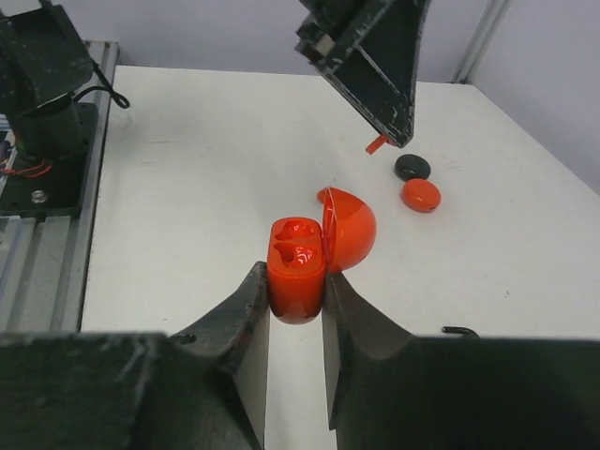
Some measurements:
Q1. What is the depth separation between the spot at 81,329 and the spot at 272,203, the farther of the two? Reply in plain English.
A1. Behind the spot at 81,329, at a greater camera distance, sits the spot at 272,203, by 0.133 m.

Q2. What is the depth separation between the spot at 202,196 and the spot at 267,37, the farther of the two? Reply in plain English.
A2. Behind the spot at 202,196, at a greater camera distance, sits the spot at 267,37, by 0.276 m.

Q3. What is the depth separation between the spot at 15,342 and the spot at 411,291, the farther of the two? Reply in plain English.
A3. Behind the spot at 15,342, at a greater camera distance, sits the spot at 411,291, by 0.335 m.

